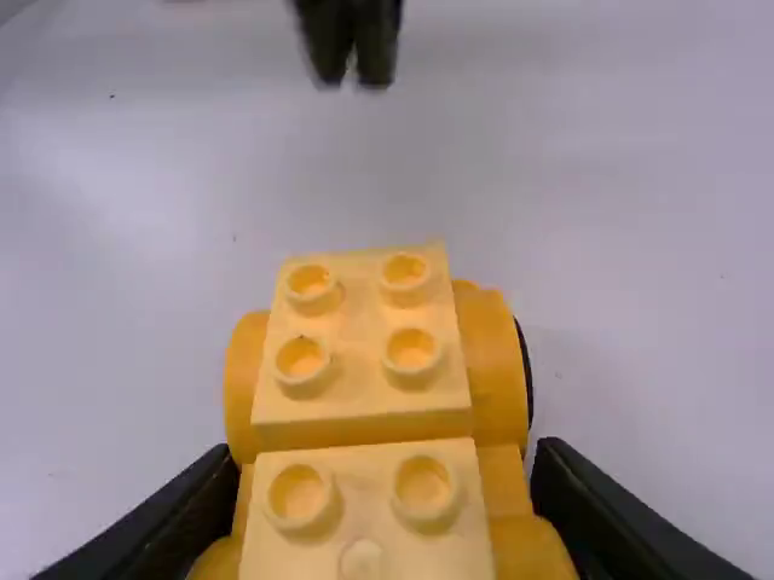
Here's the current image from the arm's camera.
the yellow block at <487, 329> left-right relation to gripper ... Right.
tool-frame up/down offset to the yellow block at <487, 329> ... Up 30 millimeters.
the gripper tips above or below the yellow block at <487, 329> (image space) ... Below.
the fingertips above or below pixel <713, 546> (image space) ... Above.
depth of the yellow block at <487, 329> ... 86 millimeters.
